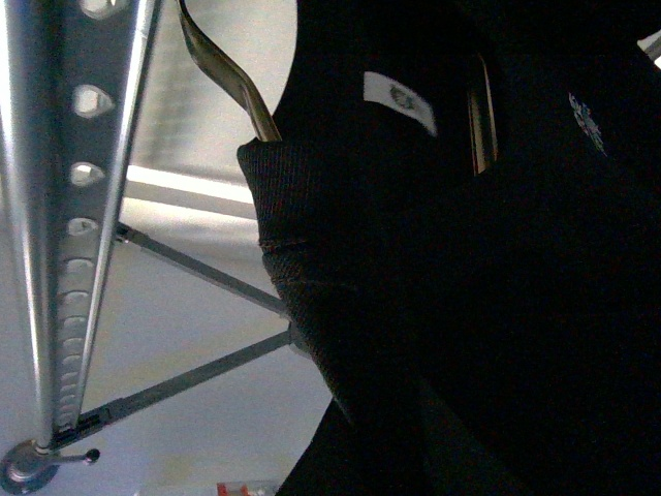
Of the two, the point at 105,172 and the point at 321,159, which is closest to the camera? -> The point at 321,159.
Any idea how far the point at 321,159 is from the point at 105,172 (millimeters)? -> 220 millimetres.
I'd like the distance from the camera to the point at 302,267. [millimeters] -> 67 millimetres.
